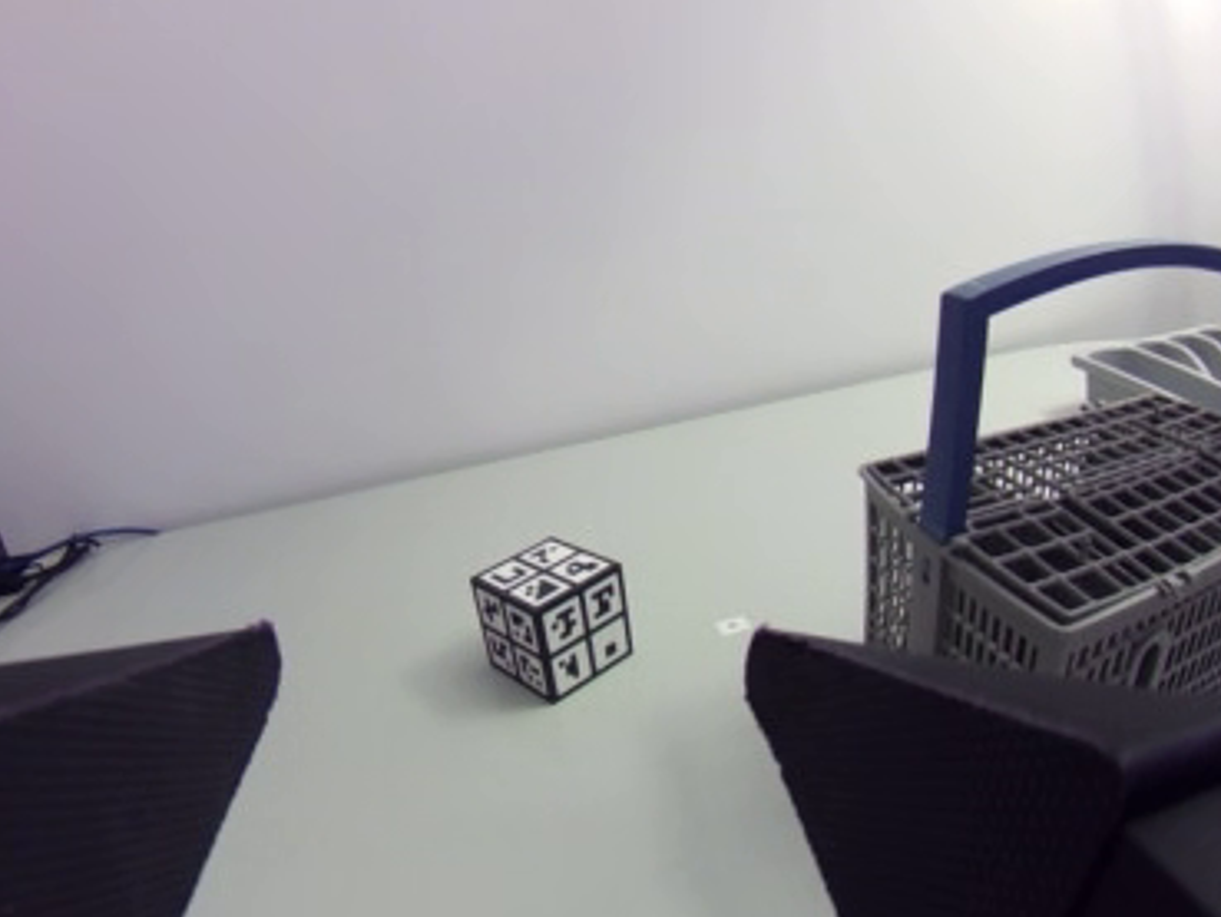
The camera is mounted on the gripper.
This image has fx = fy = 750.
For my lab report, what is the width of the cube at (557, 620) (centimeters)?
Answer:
Around 8.6 centimeters.
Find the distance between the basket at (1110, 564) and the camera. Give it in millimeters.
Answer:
Around 191 millimeters.
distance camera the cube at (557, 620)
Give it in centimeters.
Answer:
Around 37.9 centimeters.
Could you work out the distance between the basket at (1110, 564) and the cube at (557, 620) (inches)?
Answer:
Around 10.3 inches.
